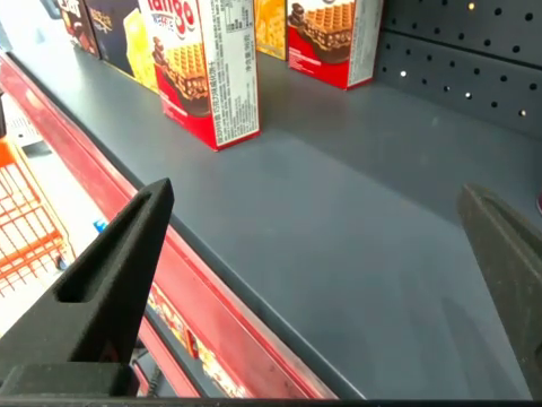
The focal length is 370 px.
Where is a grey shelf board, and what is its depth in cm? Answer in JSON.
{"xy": [316, 218], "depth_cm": 24.6}
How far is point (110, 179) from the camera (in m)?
0.28
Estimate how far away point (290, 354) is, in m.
0.17
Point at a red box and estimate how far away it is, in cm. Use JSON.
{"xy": [333, 27], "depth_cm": 38.0}
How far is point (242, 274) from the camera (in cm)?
21.0
